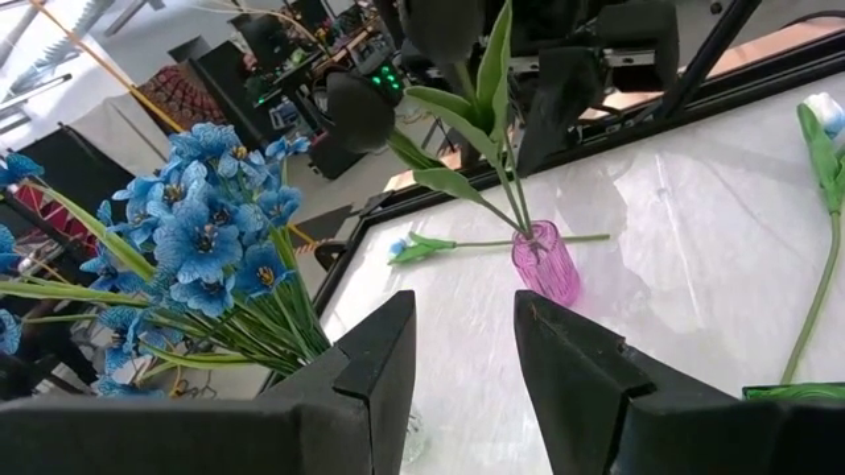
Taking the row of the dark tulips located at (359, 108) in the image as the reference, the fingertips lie below it.
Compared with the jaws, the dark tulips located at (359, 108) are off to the left.
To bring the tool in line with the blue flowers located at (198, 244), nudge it left.
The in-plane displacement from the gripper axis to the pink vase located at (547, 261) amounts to 0.100 m right and 0.097 m down.
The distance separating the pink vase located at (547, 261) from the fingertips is 0.302 m.
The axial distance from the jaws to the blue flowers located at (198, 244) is 0.071 m.
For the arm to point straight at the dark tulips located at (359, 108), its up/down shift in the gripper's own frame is 0.044 m up.
